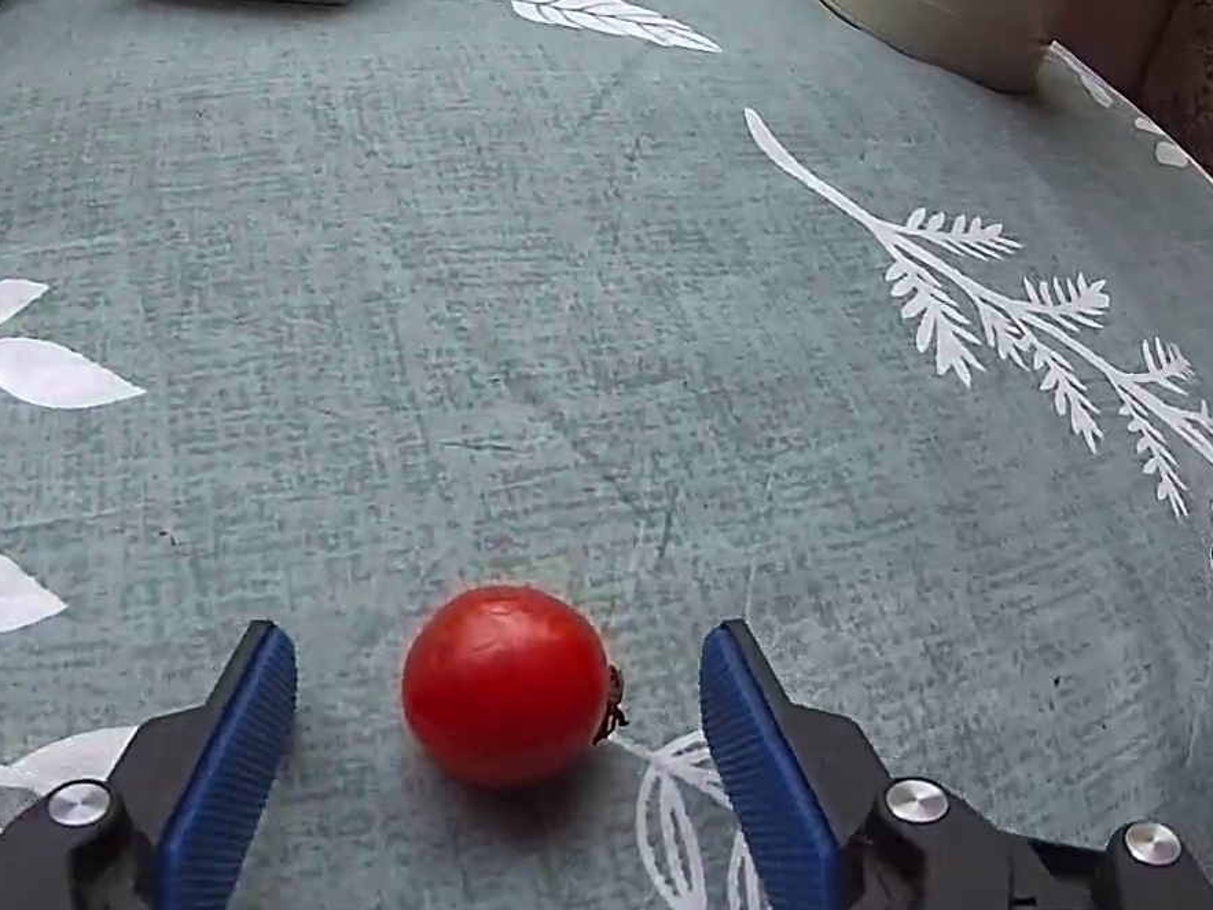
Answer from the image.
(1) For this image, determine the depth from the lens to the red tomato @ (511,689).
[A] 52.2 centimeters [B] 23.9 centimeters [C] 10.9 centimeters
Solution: C
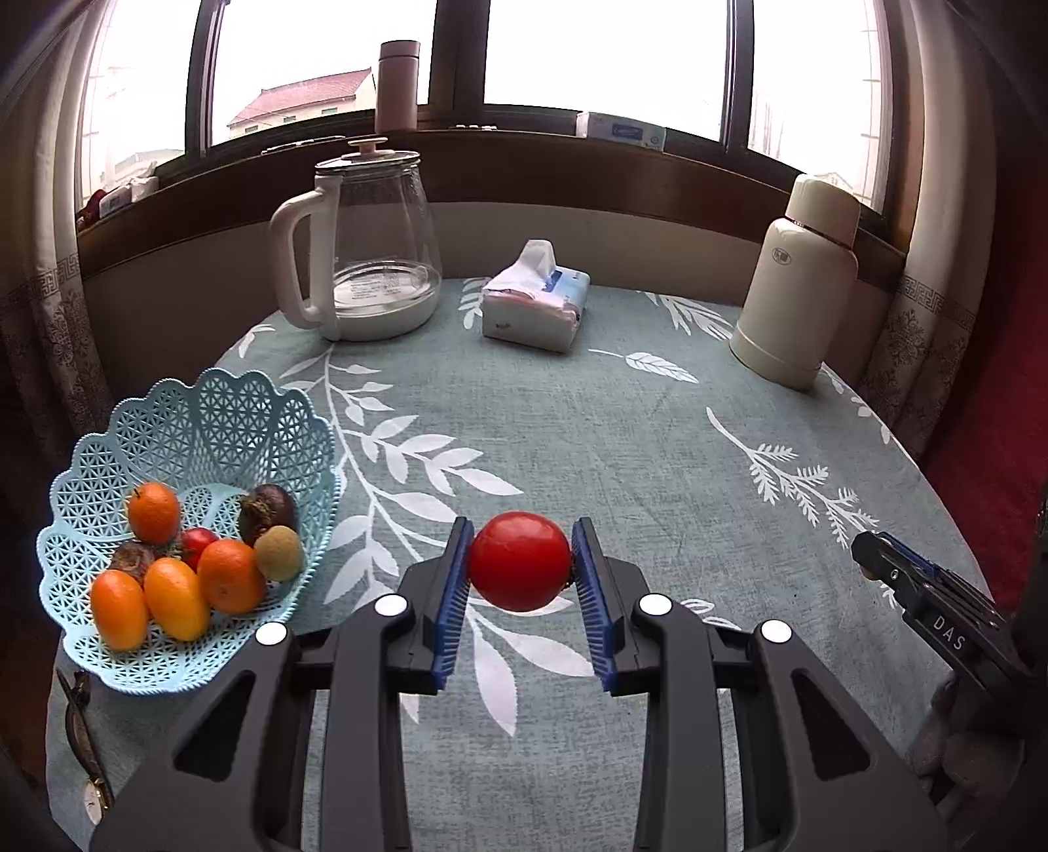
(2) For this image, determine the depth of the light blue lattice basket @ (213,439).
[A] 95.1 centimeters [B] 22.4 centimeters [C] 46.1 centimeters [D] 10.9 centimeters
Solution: B
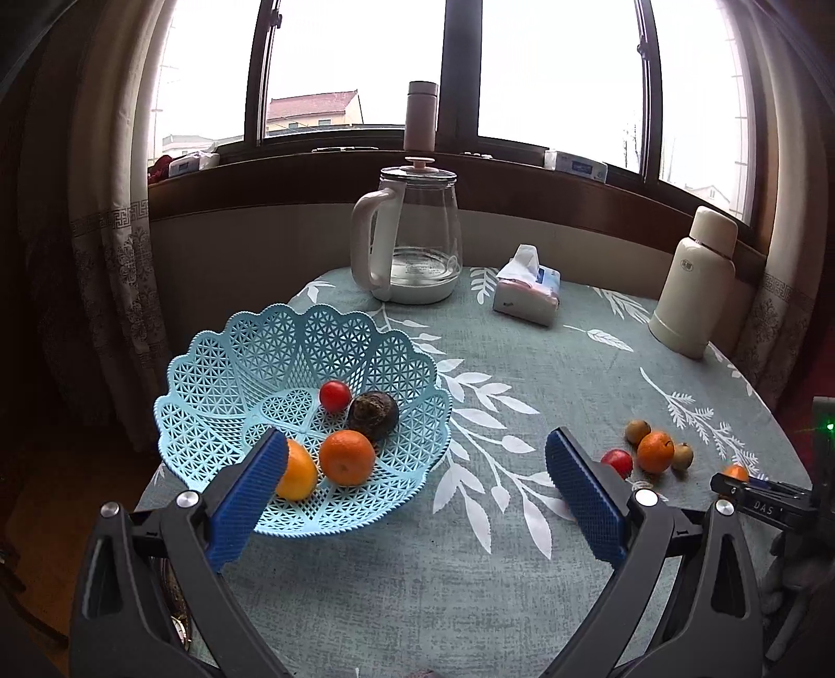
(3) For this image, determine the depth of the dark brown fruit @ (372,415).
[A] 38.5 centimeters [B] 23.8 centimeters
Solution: B
